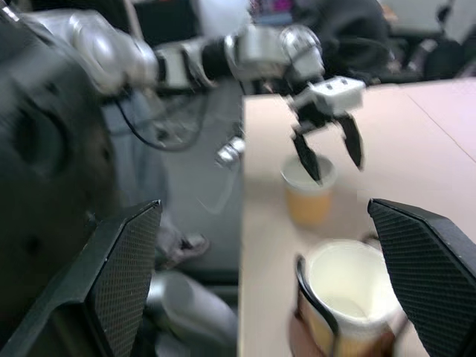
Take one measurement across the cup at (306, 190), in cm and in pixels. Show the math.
Actual span: about 5.9 cm
Endpoints: (285, 191), (331, 190)
Apparent span = sqrt((331 - 285)^2 + (191 - 190)^2) = 46 px
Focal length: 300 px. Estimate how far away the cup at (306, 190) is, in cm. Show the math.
Distance from the camera = focal length * actual span / apparent span = 300 * 5.9 / 46 = 38.5 cm
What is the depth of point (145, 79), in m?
0.420
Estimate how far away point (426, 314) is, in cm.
7.3
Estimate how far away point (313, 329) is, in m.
0.279
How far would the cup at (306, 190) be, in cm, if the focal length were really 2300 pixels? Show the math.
Distance from the camera = focal length * actual span / apparent span = 2300 * 5.9 / 46 = 295.0 cm
